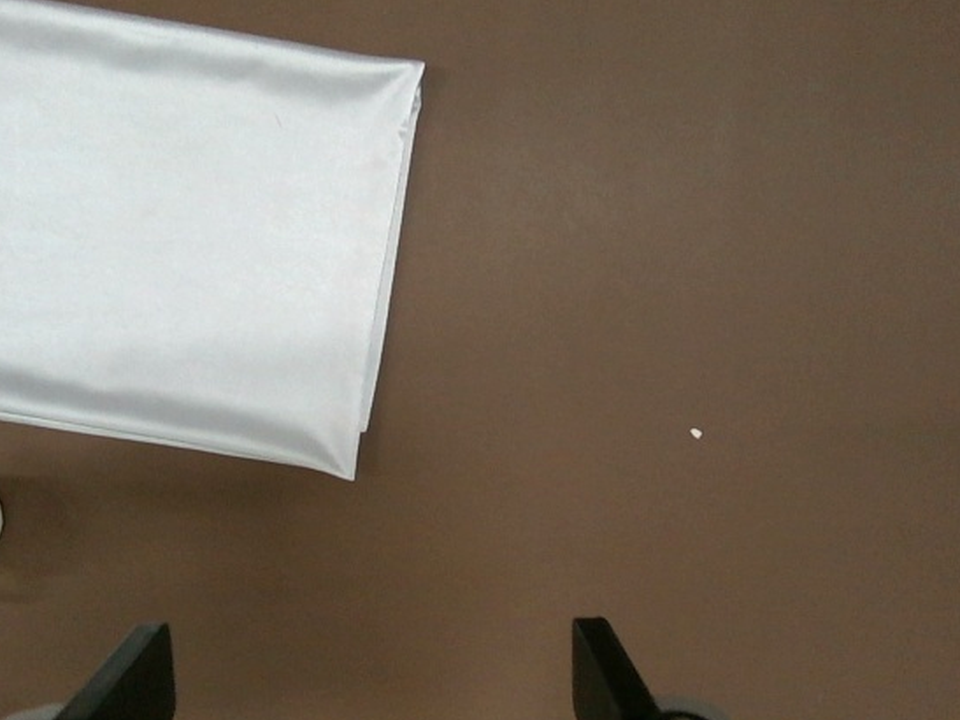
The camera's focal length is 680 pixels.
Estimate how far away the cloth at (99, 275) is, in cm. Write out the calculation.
Actual size ≈ 34.6 cm
Edge pixels: (74, 429), (141, 18)
Size in the image = √((141 - 74)² + (429 - 18)²) = 416 px
Depth = focal length × actual size / size in the image = 680 × 34.6 / 416 = 56.6 cm
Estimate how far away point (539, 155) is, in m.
0.561
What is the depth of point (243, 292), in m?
0.577
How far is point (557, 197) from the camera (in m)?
0.566
